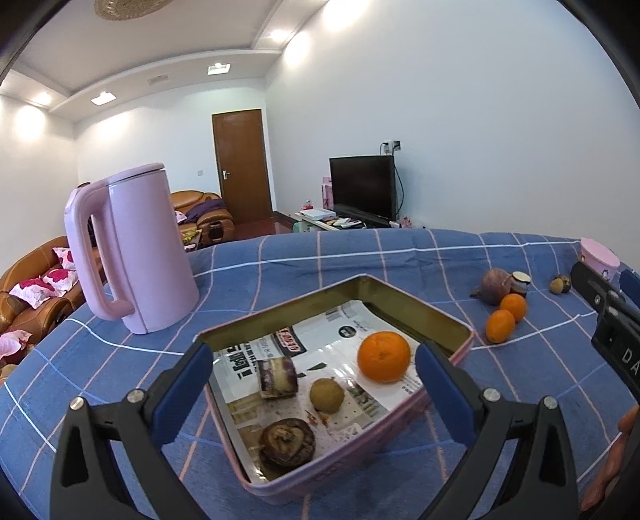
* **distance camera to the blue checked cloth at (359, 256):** 35 cm
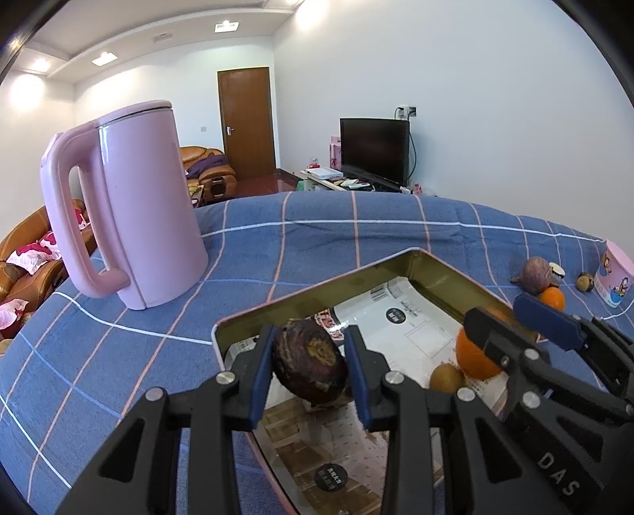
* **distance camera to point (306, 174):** 212 cm
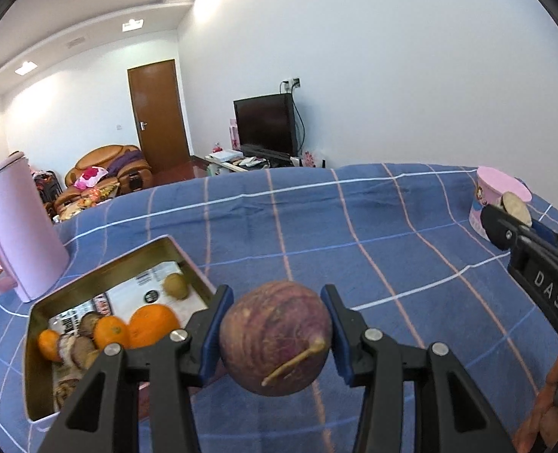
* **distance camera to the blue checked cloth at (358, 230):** 28 cm
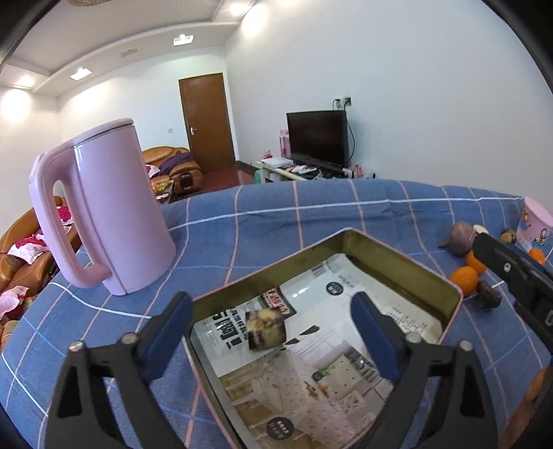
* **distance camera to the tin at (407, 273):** 18 cm
